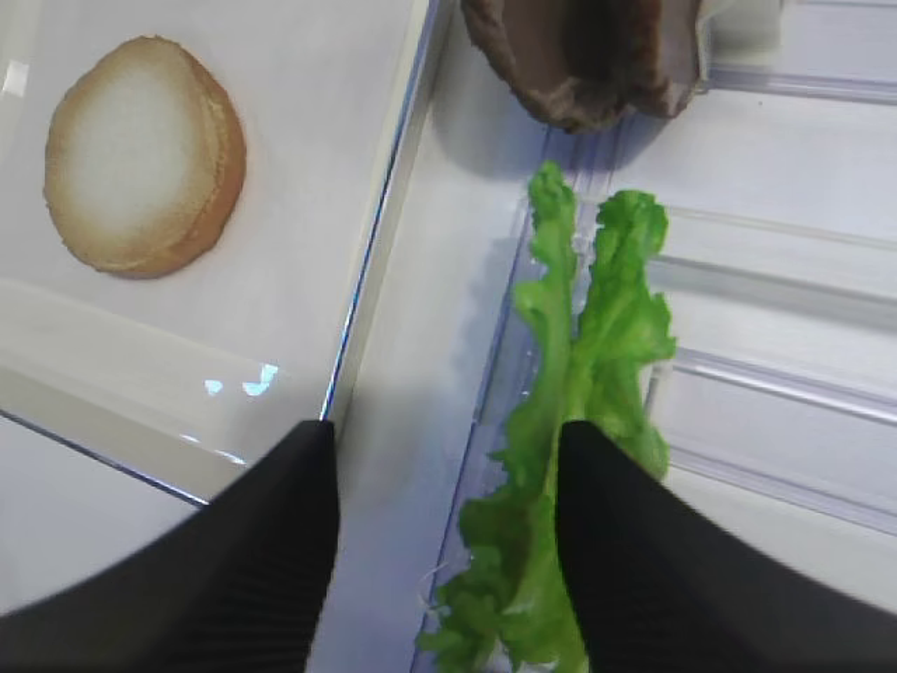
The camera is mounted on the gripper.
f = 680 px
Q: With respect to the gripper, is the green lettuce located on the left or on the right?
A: right
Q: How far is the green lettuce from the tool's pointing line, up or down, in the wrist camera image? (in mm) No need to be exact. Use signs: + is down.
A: 38
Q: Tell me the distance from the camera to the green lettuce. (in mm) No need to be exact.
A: 141
